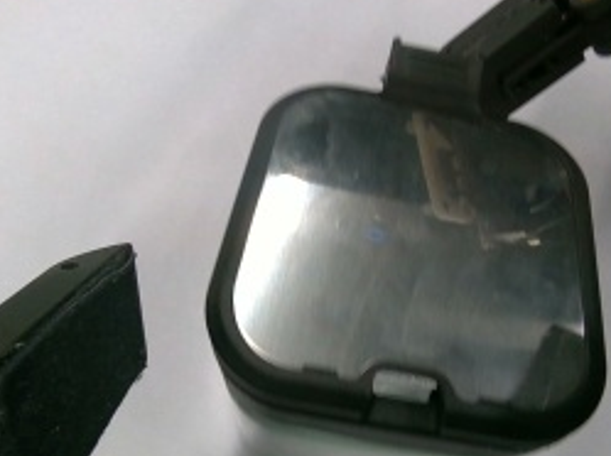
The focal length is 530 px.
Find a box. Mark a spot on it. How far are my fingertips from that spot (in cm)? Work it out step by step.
Where the fingertips would meet: at (391, 267), depth ≈ 11.2 cm
Box: at (413, 258), depth ≈ 10.7 cm
Forward = object depth - fingertip depth = 10.7 - 11.2 = -0.5 cm
Right of the fingertips ≈ 0.4 cm
Down from the fingertips ≈ -0.2 cm
Total distance = √(forward² + right² + down²) = √((-0.5)² + 0.4² + (-0.2)²) = 0.7 cm
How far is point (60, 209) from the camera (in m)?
0.199
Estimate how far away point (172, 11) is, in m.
0.256
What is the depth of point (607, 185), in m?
0.231
